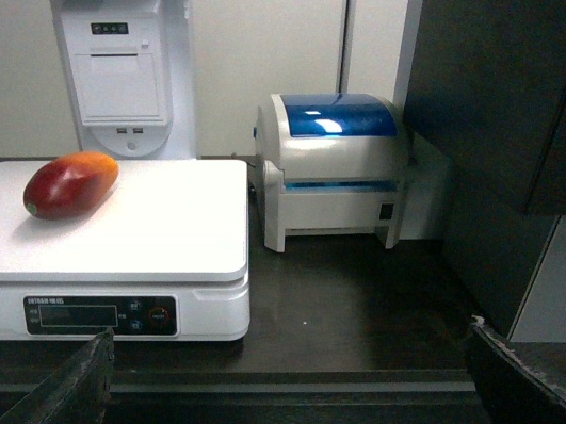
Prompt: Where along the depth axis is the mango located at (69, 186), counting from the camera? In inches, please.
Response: 16.3 in

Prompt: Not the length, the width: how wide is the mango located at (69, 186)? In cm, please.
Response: 6.3 cm

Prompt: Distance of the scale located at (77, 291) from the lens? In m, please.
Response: 0.363 m

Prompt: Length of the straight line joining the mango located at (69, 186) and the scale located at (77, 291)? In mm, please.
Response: 112 mm

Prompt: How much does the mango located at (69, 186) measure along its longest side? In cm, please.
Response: 10.5 cm

